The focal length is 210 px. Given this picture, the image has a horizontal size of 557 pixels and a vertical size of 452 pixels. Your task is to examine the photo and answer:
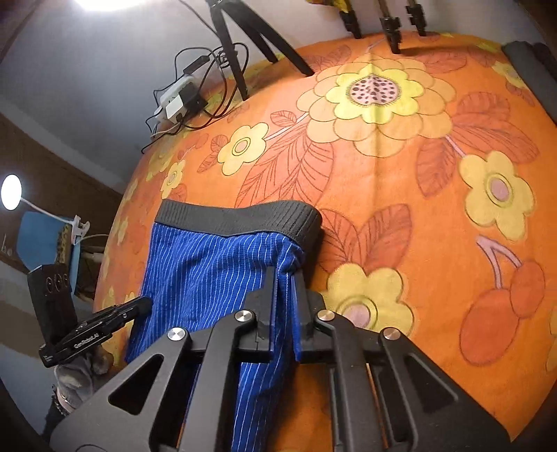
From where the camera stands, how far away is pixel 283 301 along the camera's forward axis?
0.114 m

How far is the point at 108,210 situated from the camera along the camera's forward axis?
1.290 meters

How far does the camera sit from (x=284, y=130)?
20.8 centimetres

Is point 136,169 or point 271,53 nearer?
point 271,53

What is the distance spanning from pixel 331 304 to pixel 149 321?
20.1cm

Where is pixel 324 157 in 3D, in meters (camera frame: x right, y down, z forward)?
(0.037, -0.052, 0.170)

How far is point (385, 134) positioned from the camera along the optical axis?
14.9 centimetres

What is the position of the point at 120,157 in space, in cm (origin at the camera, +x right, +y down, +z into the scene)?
(-93.7, -36.7, 96.4)

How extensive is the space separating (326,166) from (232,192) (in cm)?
9.6

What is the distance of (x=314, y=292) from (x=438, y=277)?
3.01 inches

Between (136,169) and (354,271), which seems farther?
(136,169)

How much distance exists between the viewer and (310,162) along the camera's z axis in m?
0.175

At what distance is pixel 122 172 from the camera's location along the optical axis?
4.040 ft

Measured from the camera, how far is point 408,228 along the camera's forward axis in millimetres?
117

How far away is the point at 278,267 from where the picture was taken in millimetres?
124

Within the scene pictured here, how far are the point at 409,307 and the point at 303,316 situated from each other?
69 mm

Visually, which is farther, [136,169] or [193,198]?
[136,169]
